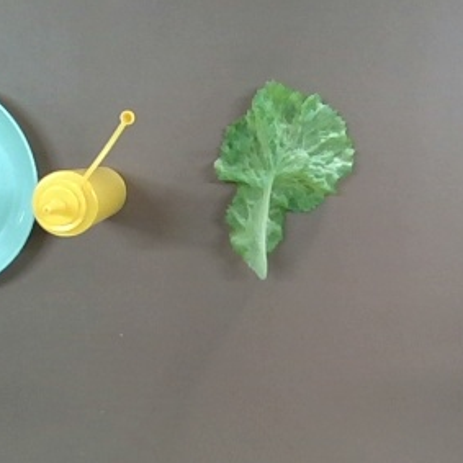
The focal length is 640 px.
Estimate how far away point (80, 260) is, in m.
0.61
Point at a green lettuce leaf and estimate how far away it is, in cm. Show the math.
Location: (287, 152)
Opposite edges: (228, 225), (326, 106)
Size in pixels = √((326 - 228)² + (225 - 106)²) = 154 px
Physical size ≈ 14.0 cm
Distance from the camera = focal length · physical size / size in pixels = 640 · 14.0 / 154 = 58.2 cm
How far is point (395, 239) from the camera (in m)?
0.60
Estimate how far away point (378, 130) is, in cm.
58.8
